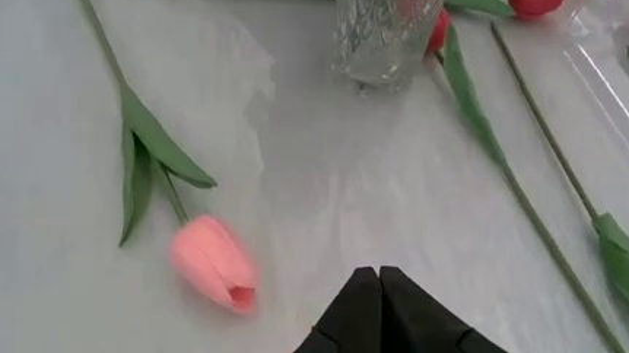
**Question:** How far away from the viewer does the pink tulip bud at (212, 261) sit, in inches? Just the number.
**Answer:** 8.5

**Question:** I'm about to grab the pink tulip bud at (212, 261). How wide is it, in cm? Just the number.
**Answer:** 2.9

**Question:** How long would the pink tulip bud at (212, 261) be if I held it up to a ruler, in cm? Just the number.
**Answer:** 5.0

